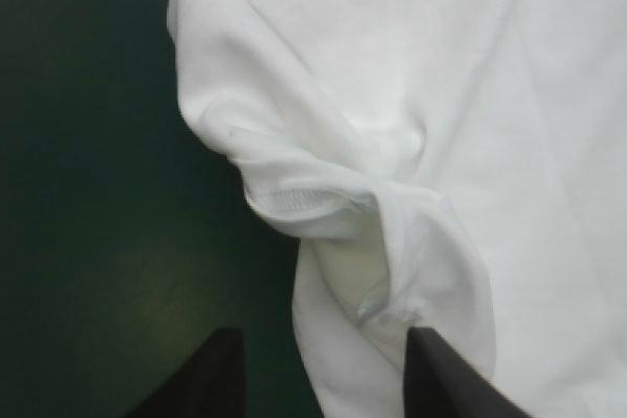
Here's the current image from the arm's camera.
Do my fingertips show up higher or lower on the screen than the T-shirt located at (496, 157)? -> Lower.
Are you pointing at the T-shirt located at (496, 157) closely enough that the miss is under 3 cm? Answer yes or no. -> No.
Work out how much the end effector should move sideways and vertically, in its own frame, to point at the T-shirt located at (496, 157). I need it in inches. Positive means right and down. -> (2.5, -1.1)
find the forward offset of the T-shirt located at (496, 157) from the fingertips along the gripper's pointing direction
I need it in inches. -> 3.6
